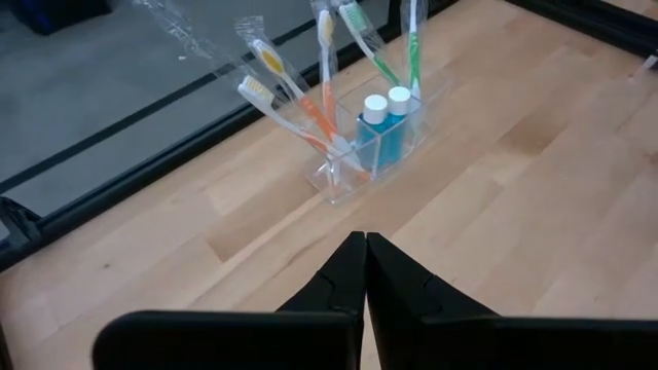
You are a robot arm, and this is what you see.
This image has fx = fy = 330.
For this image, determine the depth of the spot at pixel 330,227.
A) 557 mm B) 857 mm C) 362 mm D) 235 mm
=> C
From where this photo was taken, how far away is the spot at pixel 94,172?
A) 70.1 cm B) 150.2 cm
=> B
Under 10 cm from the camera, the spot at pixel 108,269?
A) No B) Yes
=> A
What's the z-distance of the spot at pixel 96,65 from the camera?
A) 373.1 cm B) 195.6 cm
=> B
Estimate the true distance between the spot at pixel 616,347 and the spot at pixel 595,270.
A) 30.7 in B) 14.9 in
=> B
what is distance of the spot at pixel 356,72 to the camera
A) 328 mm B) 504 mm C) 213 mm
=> B
